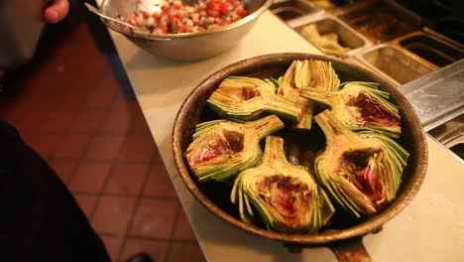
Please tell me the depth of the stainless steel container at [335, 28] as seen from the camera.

72.0 centimeters

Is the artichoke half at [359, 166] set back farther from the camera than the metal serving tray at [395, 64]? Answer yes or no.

no

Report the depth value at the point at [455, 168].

47.1 centimeters

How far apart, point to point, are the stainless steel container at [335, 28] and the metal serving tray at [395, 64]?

11.8 centimeters

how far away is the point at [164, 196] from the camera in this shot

87.2 centimeters

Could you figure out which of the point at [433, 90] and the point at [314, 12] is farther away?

the point at [314, 12]

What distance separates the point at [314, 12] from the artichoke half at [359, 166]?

38.8 centimeters

